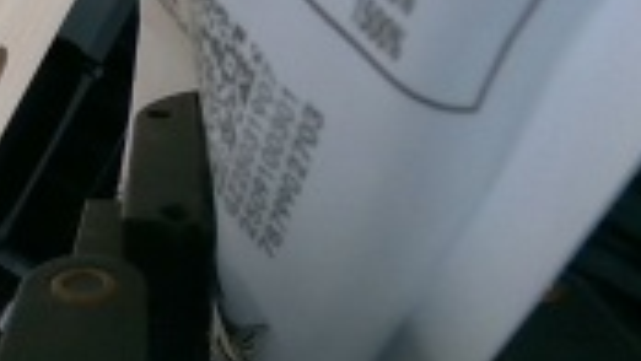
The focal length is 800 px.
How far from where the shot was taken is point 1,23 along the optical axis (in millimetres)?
402

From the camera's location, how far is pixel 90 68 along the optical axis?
1.346 meters

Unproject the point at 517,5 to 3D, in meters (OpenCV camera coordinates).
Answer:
(0.012, -0.011, 0.051)

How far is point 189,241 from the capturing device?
3.31 inches

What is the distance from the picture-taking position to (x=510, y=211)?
0.059 m

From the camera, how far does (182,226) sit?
8.4cm

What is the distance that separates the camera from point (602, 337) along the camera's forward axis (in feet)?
0.236

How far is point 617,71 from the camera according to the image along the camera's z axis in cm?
5.1

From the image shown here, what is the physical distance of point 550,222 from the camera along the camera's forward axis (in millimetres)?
57

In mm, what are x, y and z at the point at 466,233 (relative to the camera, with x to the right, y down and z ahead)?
(10, 4, 62)

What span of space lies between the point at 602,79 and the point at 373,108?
0.016 metres

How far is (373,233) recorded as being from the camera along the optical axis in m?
0.066

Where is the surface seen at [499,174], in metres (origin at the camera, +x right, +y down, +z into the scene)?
(0.012, -0.001, 0.058)
